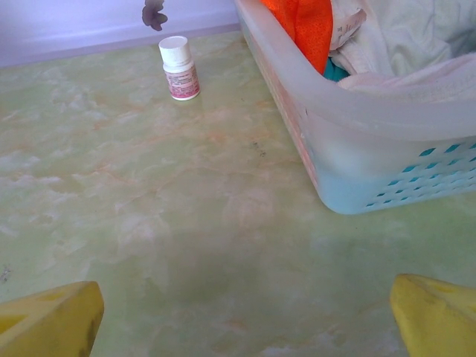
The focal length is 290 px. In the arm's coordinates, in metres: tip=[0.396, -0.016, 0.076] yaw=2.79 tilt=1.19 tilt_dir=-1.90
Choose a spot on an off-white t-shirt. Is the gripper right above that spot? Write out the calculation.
Off-white t-shirt: at (401, 38)
Going straight down, the gripper lands at: (254, 344)
Error right in the image ≈ 0.093 m
Error up in the image ≈ 0.131 m
Image right, in the arm's axes = (cos(yaw), sin(yaw)) = (cos(2.79), sin(2.79)) = (-0.939, 0.344)
Image up, in the arm's axes = (-sin(yaw), cos(yaw)) = (-0.344, -0.939)
Move = error right × image right + error up × image up = 0.093 × (-0.939, 0.344) + 0.131 × (-0.344, -0.939) = (-0.132, -0.091) m
New position = tip + move = (0.396, -0.016) + (-0.132, -0.091) = (0.264, -0.107) m
Distance to move = √((-0.132)² + (-0.091)²) = 0.160 m
Lined up (within 0.02 m)? 0.160 ≥ 0.02, so no
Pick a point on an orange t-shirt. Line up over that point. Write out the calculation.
Orange t-shirt: at (305, 22)
Going straight down, the gripper lands at: (254, 344)
Error right in the image ≈ 0.035 m
Error up in the image ≈ 0.118 m
Image right, in the arm's axes = (cos(yaw), sin(yaw)) = (cos(2.79), sin(2.79)) = (-0.939, 0.344)
Image up, in the arm's axes = (-sin(yaw), cos(yaw)) = (-0.344, -0.939)
Move = error right × image right + error up × image up = 0.035 × (-0.939, 0.344) + 0.118 × (-0.344, -0.939) = (-0.073, -0.099) m
New position = tip + move = (0.396, -0.016) + (-0.073, -0.099) = (0.323, -0.115) m
Distance to move = √((-0.073)² + (-0.099)²) = 0.123 m
Lined up before the move (within 0.02 m)? 0.123 ≥ 0.02, so no
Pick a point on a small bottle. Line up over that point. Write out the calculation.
Small bottle: at (179, 68)
Going straight down, the gripper lands at: (254, 344)
Error right in the image ≈ -0.055 m
Error up in the image ≈ 0.209 m
Image right, in the arm's axes = (cos(yaw), sin(yaw)) = (cos(2.79), sin(2.79)) = (-0.939, 0.344)
Image up, in the arm's axes = (-sin(yaw), cos(yaw)) = (-0.344, -0.939)
Move = error right × image right + error up × image up = -0.055 × (-0.939, 0.344) + 0.209 × (-0.344, -0.939) = (-0.020, -0.215) m
New position = tip + move = (0.396, -0.016) + (-0.020, -0.215) = (0.376, -0.231) m
Distance to move = √((-0.020)² + (-0.215)²) = 0.216 m
Lined up before the move (within 0.02 m)? 0.216 ≥ 0.02, so no
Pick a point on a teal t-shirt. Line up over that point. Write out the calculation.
Teal t-shirt: at (336, 71)
Going straight down, the gripper lands at: (254, 344)
Error right in the image ≈ 0.056 m
Error up in the image ≈ 0.121 m
Image right, in the arm's axes = (cos(yaw), sin(yaw)) = (cos(2.79), sin(2.79)) = (-0.939, 0.344)
Image up, in the arm's axes = (-sin(yaw), cos(yaw)) = (-0.344, -0.939)
Move = error right × image right + error up × image up = 0.056 × (-0.939, 0.344) + 0.121 × (-0.344, -0.939) = (-0.094, -0.094) m
New position = tip + move = (0.396, -0.016) + (-0.094, -0.094) = (0.302, -0.110) m
Distance to move = √((-0.094)² + (-0.094)²) = 0.133 m
Lined up before the move (within 0.02 m)? 0.133 ≥ 0.02, so no
